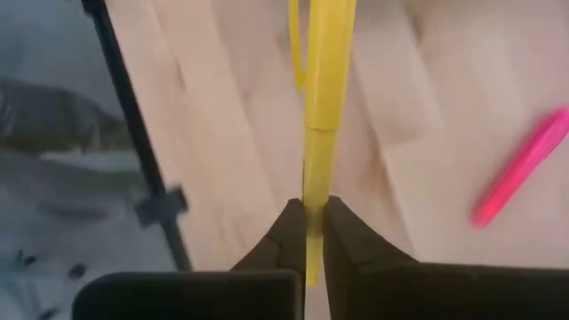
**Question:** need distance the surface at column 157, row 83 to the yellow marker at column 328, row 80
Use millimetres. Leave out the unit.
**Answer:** 237

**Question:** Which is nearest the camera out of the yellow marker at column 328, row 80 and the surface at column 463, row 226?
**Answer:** yellow marker at column 328, row 80

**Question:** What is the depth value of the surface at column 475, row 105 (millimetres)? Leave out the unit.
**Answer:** 192

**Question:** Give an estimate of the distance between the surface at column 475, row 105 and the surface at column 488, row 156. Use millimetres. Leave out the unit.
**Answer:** 35

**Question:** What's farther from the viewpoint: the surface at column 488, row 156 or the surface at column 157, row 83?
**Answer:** surface at column 157, row 83

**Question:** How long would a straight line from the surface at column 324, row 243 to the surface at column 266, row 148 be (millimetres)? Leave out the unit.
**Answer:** 162

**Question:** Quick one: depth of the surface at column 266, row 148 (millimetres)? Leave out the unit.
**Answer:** 243

